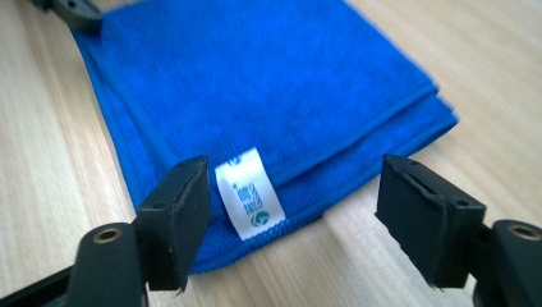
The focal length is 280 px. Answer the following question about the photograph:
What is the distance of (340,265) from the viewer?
0.12 meters

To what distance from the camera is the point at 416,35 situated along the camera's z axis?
0.19 meters

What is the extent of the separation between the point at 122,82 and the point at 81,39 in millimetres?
46

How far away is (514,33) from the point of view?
197 millimetres

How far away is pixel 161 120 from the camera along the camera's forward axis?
13.1cm

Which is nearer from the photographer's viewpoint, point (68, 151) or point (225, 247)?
point (225, 247)

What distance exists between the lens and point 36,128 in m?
0.14

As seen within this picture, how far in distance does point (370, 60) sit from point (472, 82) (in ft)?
0.23

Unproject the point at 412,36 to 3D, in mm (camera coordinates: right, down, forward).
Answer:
(98, -81, 190)

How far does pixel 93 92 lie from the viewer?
0.507ft

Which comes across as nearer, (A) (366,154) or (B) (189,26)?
(A) (366,154)

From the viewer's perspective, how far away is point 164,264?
2.52 inches

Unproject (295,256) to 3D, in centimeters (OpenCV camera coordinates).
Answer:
(1.1, 4.4, 11.9)

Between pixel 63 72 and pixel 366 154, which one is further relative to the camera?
pixel 63 72

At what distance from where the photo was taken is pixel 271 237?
0.395ft

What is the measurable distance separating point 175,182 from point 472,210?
0.07 metres

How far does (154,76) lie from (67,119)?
0.05 meters
